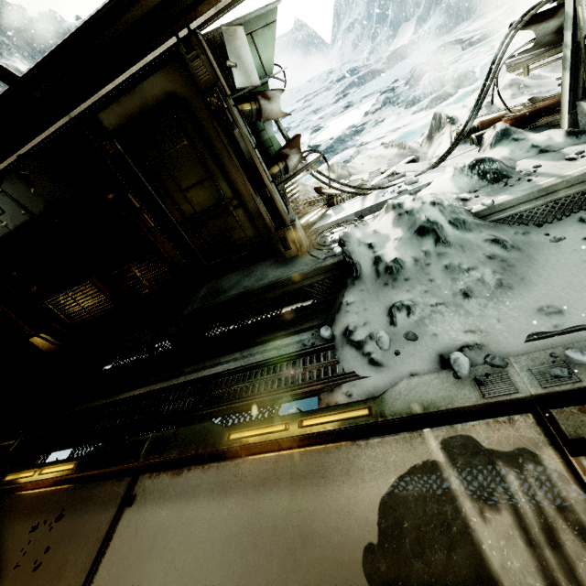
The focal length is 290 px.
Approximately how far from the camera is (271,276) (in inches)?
161

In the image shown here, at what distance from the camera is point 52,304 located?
5.83 meters

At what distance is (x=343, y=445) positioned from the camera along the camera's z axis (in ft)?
7.63

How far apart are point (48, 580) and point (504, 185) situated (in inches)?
230

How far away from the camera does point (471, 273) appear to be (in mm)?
2801

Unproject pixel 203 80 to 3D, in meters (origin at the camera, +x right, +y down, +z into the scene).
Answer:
(-1.00, -2.38, 3.28)

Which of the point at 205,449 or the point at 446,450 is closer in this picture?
the point at 446,450

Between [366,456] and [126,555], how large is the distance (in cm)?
216

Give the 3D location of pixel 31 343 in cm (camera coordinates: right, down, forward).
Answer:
(-505, 98, 566)

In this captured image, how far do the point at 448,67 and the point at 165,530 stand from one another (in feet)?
72.7

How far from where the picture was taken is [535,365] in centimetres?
211

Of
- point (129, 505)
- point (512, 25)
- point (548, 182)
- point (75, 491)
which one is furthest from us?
point (512, 25)

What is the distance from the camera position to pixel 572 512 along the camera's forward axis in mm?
1536

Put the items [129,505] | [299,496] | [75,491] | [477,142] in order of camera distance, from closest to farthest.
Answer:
[299,496], [129,505], [75,491], [477,142]

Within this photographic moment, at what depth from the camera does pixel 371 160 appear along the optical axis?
23.4 ft

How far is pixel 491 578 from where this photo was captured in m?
1.49

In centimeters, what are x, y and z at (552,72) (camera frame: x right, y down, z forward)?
(538, -457, 607)

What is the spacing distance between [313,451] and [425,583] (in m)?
1.02

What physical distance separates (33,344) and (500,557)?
292 inches

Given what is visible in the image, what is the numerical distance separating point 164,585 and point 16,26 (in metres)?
61.0

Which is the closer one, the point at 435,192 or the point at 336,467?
the point at 336,467

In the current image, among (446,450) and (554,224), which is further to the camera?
(554,224)

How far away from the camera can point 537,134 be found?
362cm
